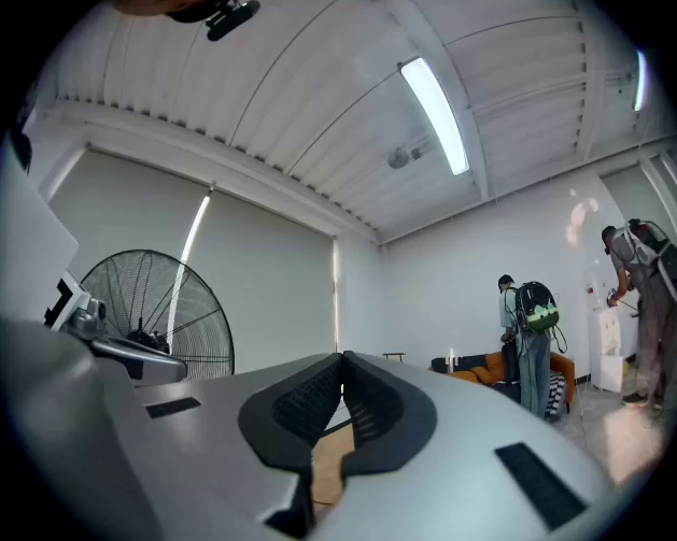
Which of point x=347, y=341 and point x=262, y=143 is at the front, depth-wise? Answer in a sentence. Weighing point x=347, y=341 against point x=262, y=143 for camera distance, the nearer is point x=262, y=143.
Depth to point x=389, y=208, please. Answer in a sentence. The estimated depth of point x=389, y=208 from the camera is 2.56 m.
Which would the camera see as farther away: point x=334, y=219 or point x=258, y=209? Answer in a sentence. Comparing point x=334, y=219 with point x=258, y=209, the object at greater depth is point x=334, y=219.
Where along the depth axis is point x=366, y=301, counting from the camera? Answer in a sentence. From the lens, point x=366, y=301 is about 2.52 m away.
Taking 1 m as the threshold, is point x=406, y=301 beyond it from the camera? yes
